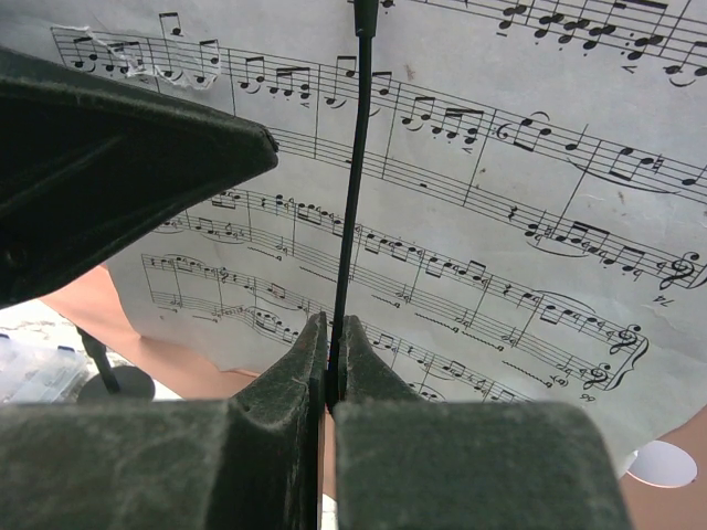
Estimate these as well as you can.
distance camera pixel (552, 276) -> 0.141 metres
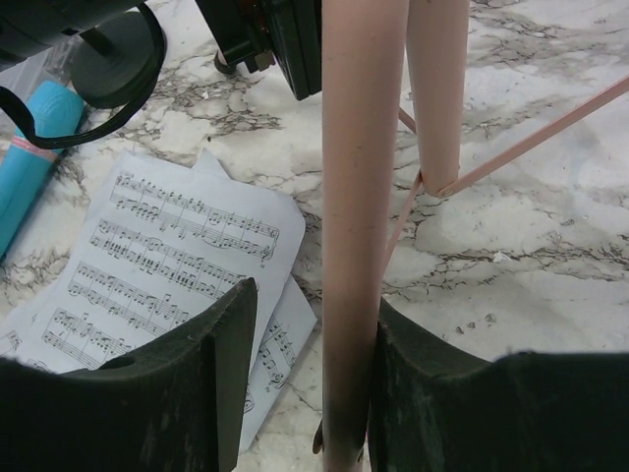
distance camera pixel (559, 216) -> 0.228 metres
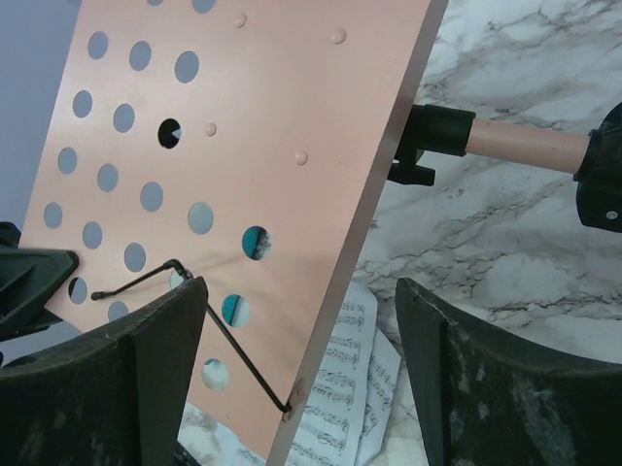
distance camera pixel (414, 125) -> 0.206 metres
